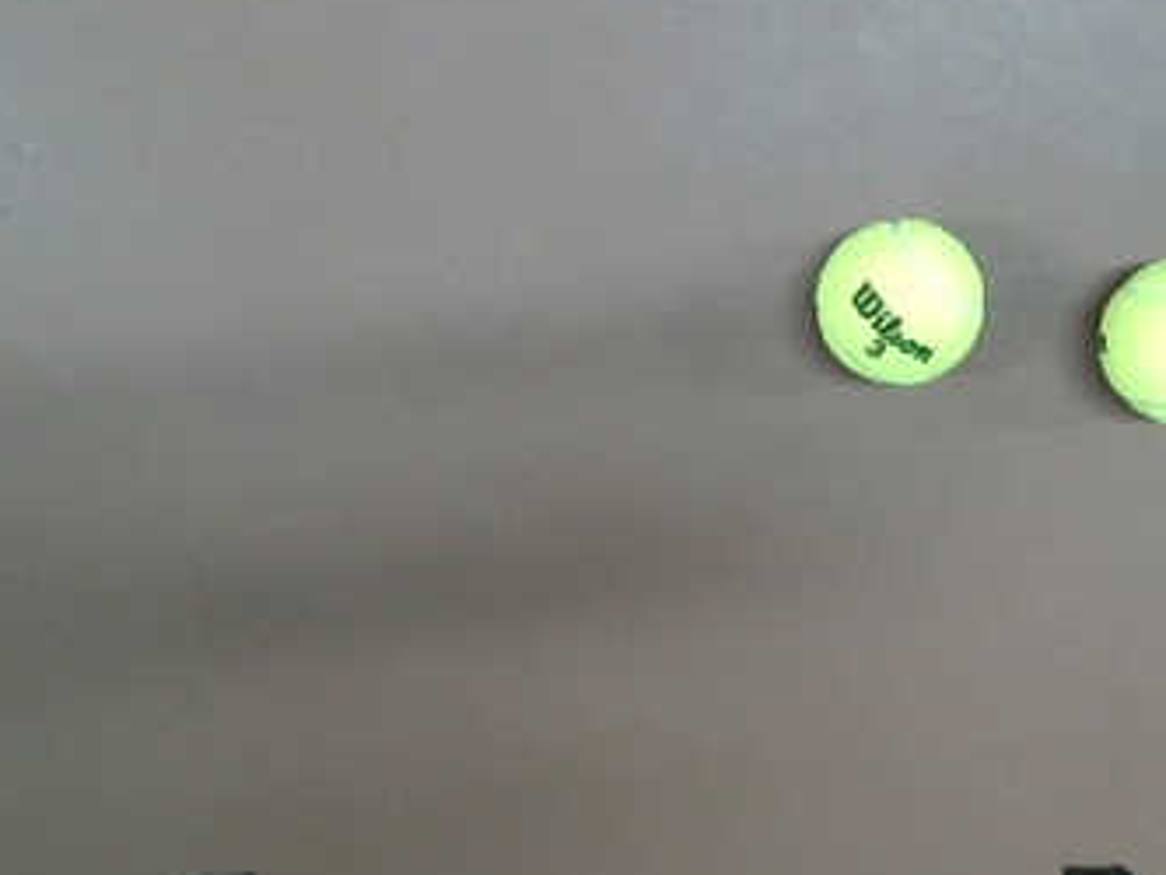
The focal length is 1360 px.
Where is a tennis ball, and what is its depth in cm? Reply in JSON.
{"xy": [898, 288], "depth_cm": 52.5}
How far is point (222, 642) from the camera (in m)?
0.623
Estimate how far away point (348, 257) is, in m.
0.588
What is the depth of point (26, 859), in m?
0.647
